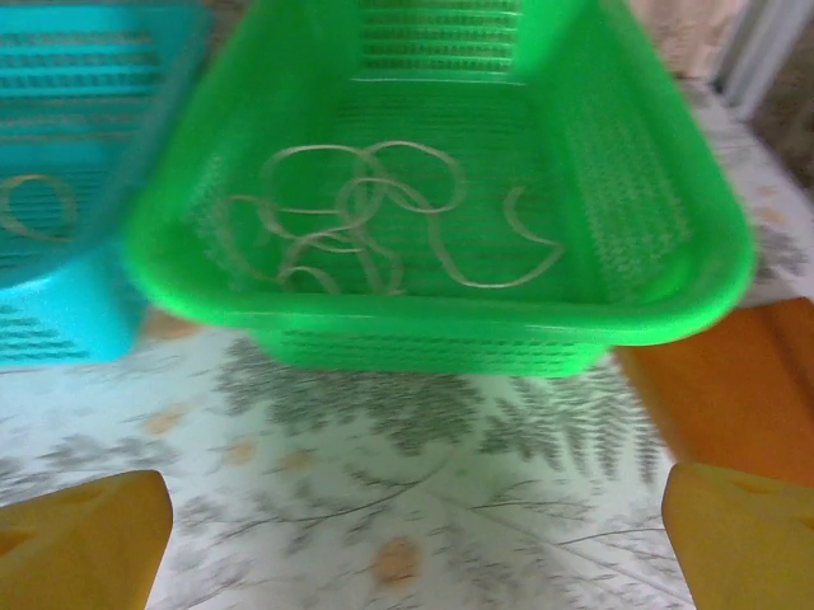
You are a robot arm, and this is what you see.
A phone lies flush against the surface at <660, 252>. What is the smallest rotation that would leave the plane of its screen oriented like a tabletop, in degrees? Roughly 77 deg.
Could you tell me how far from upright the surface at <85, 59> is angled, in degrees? Roughly 10 deg.
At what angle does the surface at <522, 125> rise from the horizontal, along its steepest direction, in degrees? Roughly 1 deg.
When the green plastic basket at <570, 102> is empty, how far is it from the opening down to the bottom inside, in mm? Roughly 94 mm.
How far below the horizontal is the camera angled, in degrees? Roughly 52 deg.
